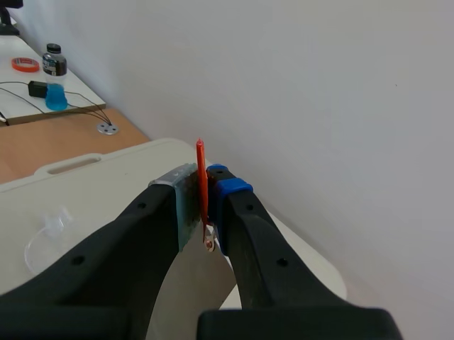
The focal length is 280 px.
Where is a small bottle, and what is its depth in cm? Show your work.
Position in the image: (54, 61)
Endpoints: (54, 44), (54, 110)
Size in pixels = 110 - 44 = 66 px
Actual size ≈ 22.3 cm
Distance = focal length × actual size / size in pixels = 280 × 22.3 / 66 = 94.6 cm
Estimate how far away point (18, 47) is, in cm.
120.0
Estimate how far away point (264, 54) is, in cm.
65.3
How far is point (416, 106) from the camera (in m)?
0.507
